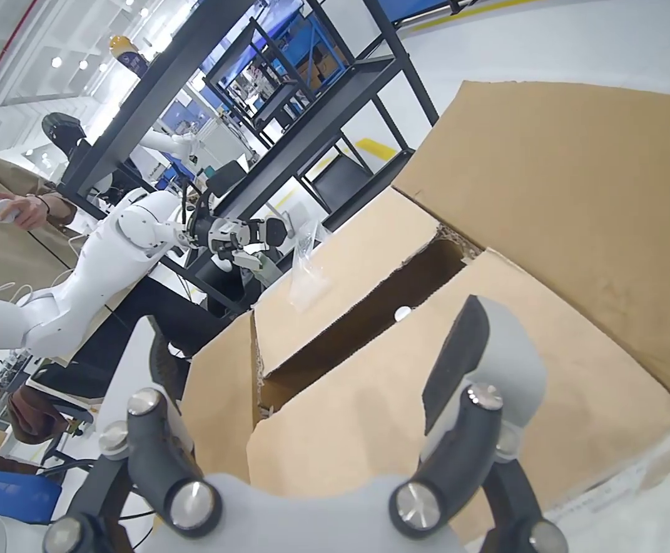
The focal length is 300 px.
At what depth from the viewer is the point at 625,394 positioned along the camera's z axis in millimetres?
124

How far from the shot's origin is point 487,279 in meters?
0.187

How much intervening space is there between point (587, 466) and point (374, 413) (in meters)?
0.102

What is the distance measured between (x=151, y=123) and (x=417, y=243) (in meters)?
0.949

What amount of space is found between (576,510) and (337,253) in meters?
0.268

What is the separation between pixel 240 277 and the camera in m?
1.404

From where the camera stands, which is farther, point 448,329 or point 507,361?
point 448,329

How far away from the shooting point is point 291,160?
0.744 metres

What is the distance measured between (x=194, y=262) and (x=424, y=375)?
75.7 centimetres

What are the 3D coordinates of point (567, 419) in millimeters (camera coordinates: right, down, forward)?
(102, 63, 132)

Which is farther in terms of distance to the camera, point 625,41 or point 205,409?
point 625,41

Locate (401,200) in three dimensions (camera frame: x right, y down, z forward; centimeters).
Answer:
(6.8, -7.6, 31.4)

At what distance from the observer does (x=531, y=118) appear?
8.71 inches

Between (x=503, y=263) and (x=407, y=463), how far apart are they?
0.418 ft

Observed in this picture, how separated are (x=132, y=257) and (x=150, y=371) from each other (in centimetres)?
53.8

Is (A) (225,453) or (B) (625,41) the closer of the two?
(A) (225,453)

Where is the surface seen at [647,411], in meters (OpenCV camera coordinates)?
(0.126, 0.054, 0.116)

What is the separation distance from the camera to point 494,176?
0.231m

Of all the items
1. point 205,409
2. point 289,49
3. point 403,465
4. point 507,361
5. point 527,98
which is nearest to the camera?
point 507,361

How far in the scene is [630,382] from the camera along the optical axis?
0.124 meters

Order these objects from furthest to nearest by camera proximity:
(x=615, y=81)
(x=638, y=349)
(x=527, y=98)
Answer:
(x=615, y=81)
(x=527, y=98)
(x=638, y=349)

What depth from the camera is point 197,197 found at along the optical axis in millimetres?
495

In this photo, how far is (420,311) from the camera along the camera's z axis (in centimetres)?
20.1
